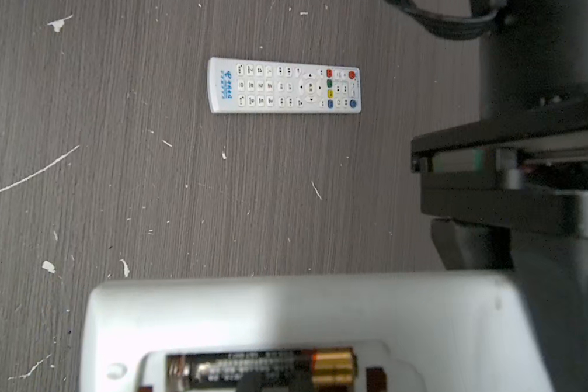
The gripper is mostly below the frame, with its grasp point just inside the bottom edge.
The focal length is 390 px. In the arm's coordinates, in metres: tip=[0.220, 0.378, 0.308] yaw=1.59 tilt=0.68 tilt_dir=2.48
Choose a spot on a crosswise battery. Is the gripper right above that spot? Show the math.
Crosswise battery: pixel (222, 367)
Spot straight below the gripper: (273, 389)
Gap right in the picture ≈ -0.011 m
Gap up in the picture ≈ 0.005 m
Picture right, in the arm's axes = (cos(yaw), sin(yaw)) = (cos(1.59), sin(1.59)) = (-0.019, 1.000)
Picture up, in the arm's axes = (-sin(yaw), cos(yaw)) = (-1.000, -0.019)
Move = gap right × picture right + gap up × picture up = -0.011 × (-0.019, 1.000) + 0.005 × (-1.000, -0.019) = (-0.005, -0.011) m
Target = tip + move = (0.220, 0.378) + (-0.005, -0.011) = (0.215, 0.367) m
Length of the move = √((-0.005)² + (-0.011)²) = 0.012 m
Lined up (within 0.02 m)? 0.012 < 0.02, so yes
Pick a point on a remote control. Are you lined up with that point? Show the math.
Remote control: pixel (289, 309)
Spot straight below the gripper: (273, 389)
Gap right in the picture ≈ 0.005 m
Gap up in the picture ≈ 0.017 m
Picture right, in the arm's axes = (cos(yaw), sin(yaw)) = (cos(1.59), sin(1.59)) = (-0.019, 1.000)
Picture up, in the arm's axes = (-sin(yaw), cos(yaw)) = (-1.000, -0.019)
Move = gap right × picture right + gap up × picture up = 0.005 × (-0.019, 1.000) + 0.017 × (-1.000, -0.019) = (-0.017, 0.005) m
Target = tip + move = (0.220, 0.378) + (-0.017, 0.005) = (0.203, 0.383) m
Length of the move = √((-0.017)² + 0.005²) = 0.018 m
Lined up (within 0.02 m)? 0.018 < 0.02, so yes
